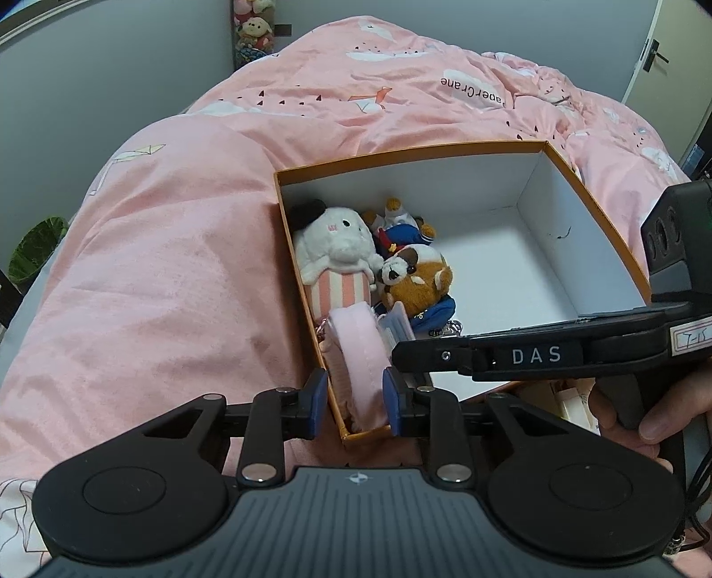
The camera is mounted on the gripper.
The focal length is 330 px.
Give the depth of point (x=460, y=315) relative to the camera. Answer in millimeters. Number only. 292
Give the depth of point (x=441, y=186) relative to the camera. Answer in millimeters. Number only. 305
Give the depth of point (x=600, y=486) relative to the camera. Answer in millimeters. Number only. 46
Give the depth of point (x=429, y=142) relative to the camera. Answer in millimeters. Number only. 385
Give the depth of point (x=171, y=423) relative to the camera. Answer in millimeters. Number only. 75
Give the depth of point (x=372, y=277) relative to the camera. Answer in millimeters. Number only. 268
